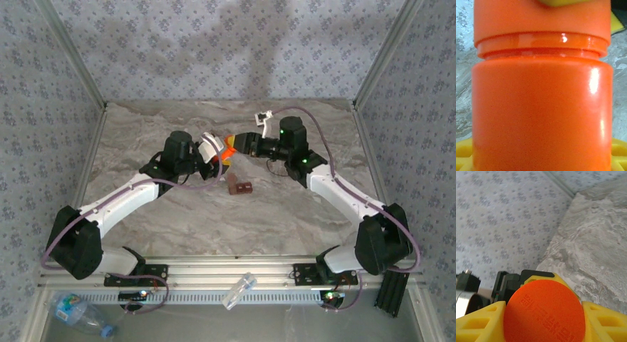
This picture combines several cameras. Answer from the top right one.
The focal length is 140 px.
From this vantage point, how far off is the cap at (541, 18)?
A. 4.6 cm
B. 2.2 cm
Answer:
A
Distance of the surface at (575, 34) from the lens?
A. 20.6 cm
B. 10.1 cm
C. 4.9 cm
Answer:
C
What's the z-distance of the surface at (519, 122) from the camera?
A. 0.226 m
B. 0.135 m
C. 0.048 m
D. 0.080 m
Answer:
C
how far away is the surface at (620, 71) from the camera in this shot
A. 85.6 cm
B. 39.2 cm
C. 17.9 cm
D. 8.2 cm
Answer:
B
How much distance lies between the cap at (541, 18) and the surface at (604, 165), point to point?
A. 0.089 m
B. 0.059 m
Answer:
B
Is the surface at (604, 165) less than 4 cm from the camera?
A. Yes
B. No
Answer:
B
